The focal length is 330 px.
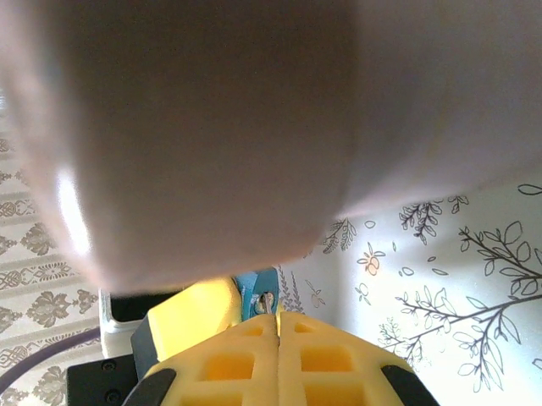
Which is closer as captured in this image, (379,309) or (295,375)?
(295,375)

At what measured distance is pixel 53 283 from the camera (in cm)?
65.5

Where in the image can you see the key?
(268,303)

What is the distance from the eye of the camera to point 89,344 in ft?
2.13

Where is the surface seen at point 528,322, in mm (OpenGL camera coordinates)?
(62, -29, -79)

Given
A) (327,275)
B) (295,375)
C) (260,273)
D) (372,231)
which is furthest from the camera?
(327,275)

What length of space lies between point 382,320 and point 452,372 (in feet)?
0.11

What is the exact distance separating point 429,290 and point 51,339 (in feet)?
2.45

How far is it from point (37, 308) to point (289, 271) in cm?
64.9

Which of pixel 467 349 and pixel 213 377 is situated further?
pixel 467 349

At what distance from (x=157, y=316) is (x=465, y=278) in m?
0.10

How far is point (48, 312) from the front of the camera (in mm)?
640

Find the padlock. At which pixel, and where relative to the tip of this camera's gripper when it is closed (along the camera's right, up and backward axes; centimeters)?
[255, 288], offset (-0.7, 0.7, -1.5)

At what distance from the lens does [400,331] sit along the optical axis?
0.12 metres

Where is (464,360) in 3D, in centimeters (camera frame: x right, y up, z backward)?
(5.7, -4.7, -9.8)

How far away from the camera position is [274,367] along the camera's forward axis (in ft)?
0.21

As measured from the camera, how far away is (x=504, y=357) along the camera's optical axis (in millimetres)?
86

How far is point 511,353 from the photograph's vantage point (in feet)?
0.28

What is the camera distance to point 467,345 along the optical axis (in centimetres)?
9.6
